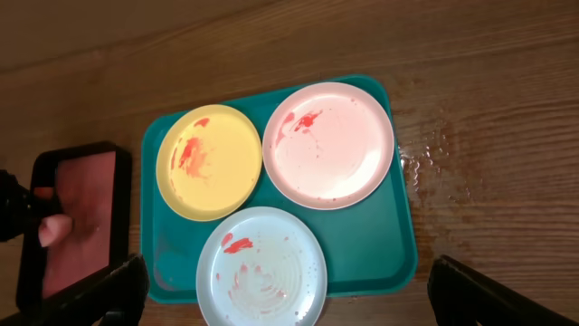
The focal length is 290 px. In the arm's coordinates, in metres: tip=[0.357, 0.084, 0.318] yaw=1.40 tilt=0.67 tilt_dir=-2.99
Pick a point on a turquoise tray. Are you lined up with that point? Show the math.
Turquoise tray: at (365, 234)
Going straight down, the gripper lands at: (345, 234)
Gap right in the picture ≈ 0.025 m
Gap up in the picture ≈ 0.001 m
Picture right, in the arm's axes = (cos(yaw), sin(yaw)) = (cos(1.40), sin(1.40)) = (0.170, 0.985)
Picture up, in the arm's axes = (-sin(yaw), cos(yaw)) = (-0.985, 0.170)
Move = gap right × picture right + gap up × picture up = 0.025 × (0.170, 0.985) + 0.001 × (-0.985, 0.170) = (0.003, 0.025) m
New position = tip + move = (0.357, 0.084) + (0.003, 0.025) = (0.360, 0.109) m
Distance to move = √(0.003² + 0.025²) = 0.025 m
Lined up (within 0.02 m)? 0.025 ≥ 0.02, so no
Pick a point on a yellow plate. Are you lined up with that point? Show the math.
Yellow plate: at (210, 150)
Going straight down, the gripper lands at: (345, 234)
Gap right in the picture ≈ -0.213 m
Gap up in the picture ≈ 0.131 m
Picture right, in the arm's axes = (cos(yaw), sin(yaw)) = (cos(1.40), sin(1.40)) = (0.170, 0.985)
Picture up, in the arm's axes = (-sin(yaw), cos(yaw)) = (-0.985, 0.170)
Move = gap right × picture right + gap up × picture up = -0.213 × (0.170, 0.985) + 0.131 × (-0.985, 0.170) = (-0.165, -0.188) m
New position = tip + move = (0.357, 0.084) + (-0.165, -0.188) = (0.192, -0.104) m
Distance to move = √((-0.165)² + (-0.188)²) = 0.250 m
Lined up (within 0.02 m)? 0.250 ≥ 0.02, so no
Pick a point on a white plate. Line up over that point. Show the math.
White plate: at (262, 274)
Going straight down, the gripper lands at: (345, 234)
Gap right in the picture ≈ -0.115 m
Gap up in the picture ≈ -0.055 m
Picture right, in the arm's axes = (cos(yaw), sin(yaw)) = (cos(1.40), sin(1.40)) = (0.170, 0.985)
Picture up, in the arm's axes = (-sin(yaw), cos(yaw)) = (-0.985, 0.170)
Move = gap right × picture right + gap up × picture up = -0.115 × (0.170, 0.985) + (-0.055) × (-0.985, 0.170) = (0.035, -0.123) m
New position = tip + move = (0.357, 0.084) + (0.035, -0.123) = (0.392, -0.039) m
Distance to move = √(0.035² + (-0.123)²) = 0.128 m
Lined up before the move (within 0.02 m)? 0.128 ≥ 0.02, so no
